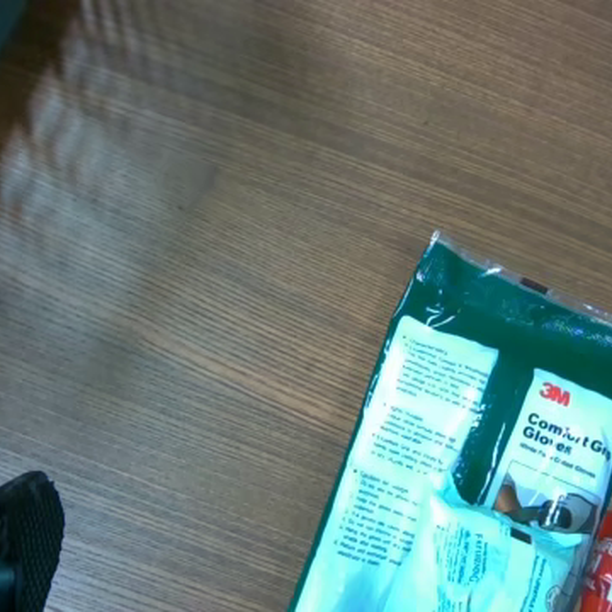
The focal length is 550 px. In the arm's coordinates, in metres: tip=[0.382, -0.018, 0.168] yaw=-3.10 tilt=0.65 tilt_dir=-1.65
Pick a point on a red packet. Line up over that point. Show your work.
Red packet: at (607, 568)
Going straight down, the gripper lands at: (315, 445)
Error right in the picture ≈ 0.130 m
Error up in the picture ≈ -0.051 m
Picture right, in the arm's axes = (cos(yaw), sin(yaw)) = (cos(-3.10), sin(-3.10)) = (-0.999, -0.042)
Picture up, in the arm's axes = (-sin(yaw), cos(yaw)) = (0.042, -0.999)
Move = error right × picture right + error up × picture up = 0.130 × (-0.999, -0.042) + (-0.051) × (0.042, -0.999) = (-0.132, 0.045) m
Target = tip + move = (0.382, -0.018) + (-0.132, 0.045) = (0.250, 0.027) m
Length of the move = √((-0.132)² + 0.045²) = 0.139 m
Lined up to begin with (within 0.02 m)? 0.139 ≥ 0.02, so no
